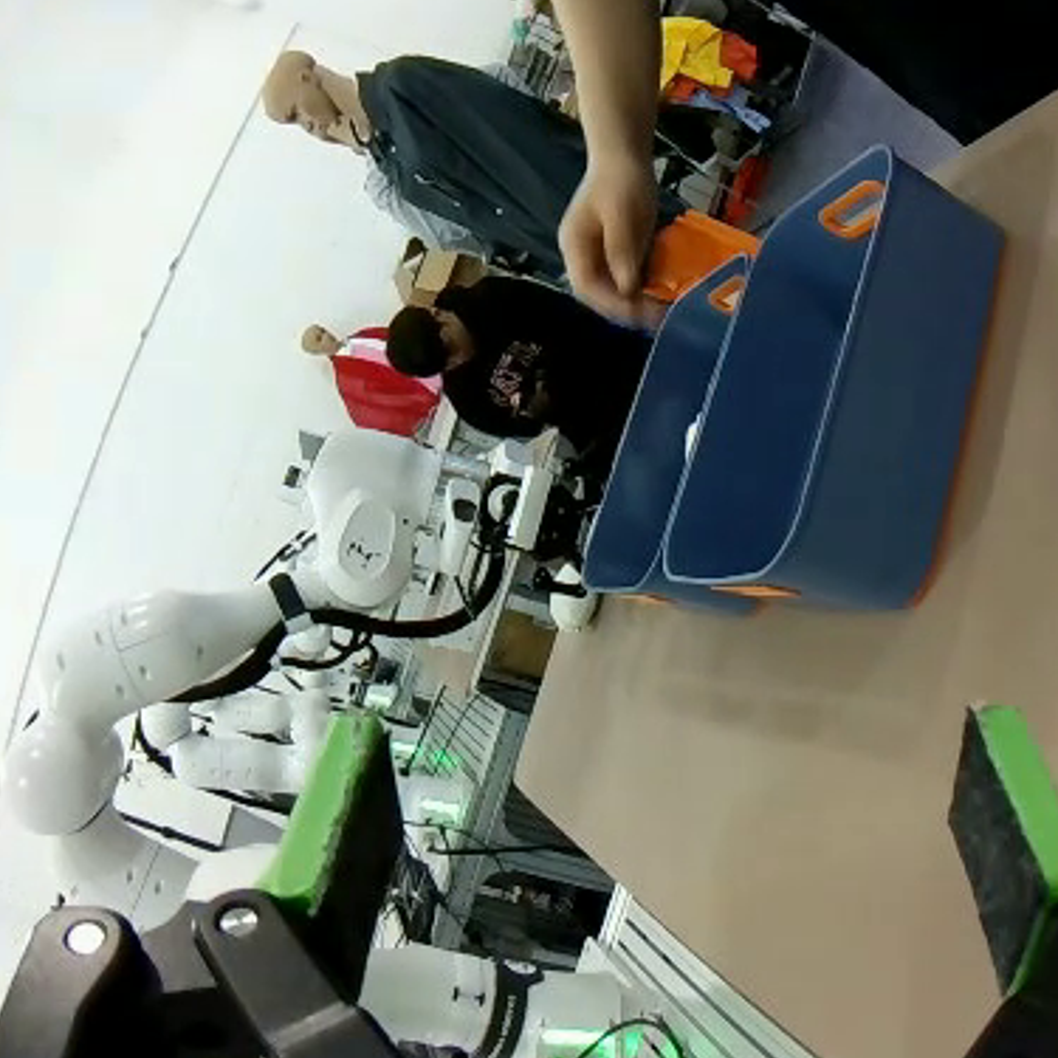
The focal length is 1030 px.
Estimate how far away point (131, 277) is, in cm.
428.5
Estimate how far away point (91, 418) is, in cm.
416.9
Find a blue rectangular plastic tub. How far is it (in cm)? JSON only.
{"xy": [816, 492], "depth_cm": 52.6}
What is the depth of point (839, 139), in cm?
346.0
